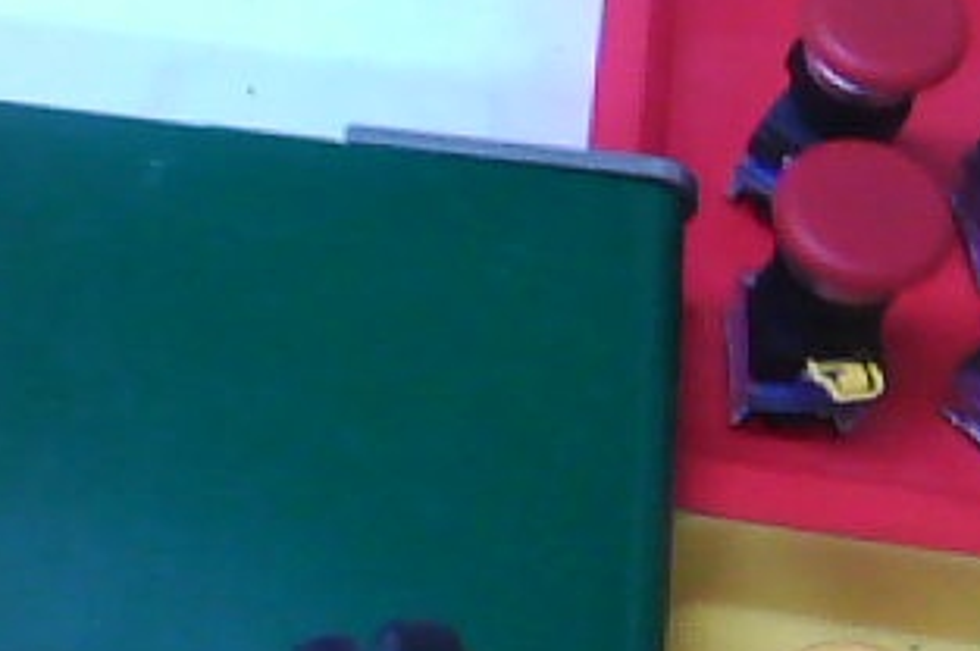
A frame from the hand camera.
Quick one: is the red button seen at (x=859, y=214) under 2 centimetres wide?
No.
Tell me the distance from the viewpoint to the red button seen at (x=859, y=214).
Close to 33.3 centimetres.
